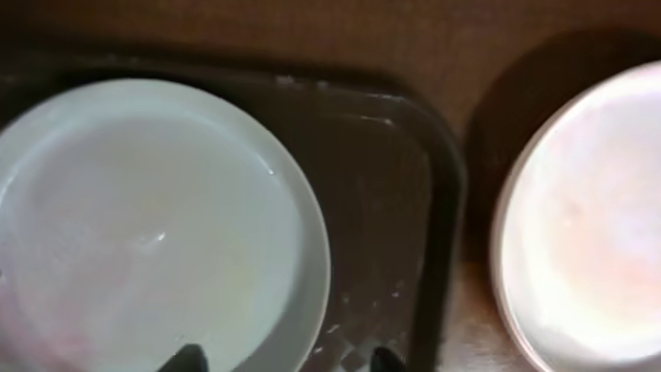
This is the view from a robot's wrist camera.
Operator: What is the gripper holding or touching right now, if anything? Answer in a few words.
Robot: Nothing that can be seen.
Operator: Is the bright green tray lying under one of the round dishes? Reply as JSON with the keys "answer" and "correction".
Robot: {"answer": "no", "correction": "The tray under the dish is dark brown, not bright green."}
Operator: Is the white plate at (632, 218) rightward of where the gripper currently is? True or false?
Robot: True
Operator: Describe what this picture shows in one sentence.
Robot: A blurry view from above shows a pale round dish on a dark brown tray, with another pale round dish beside the tray on a brown wooden-looking surface and two dark gripper tips at the bottom edge.
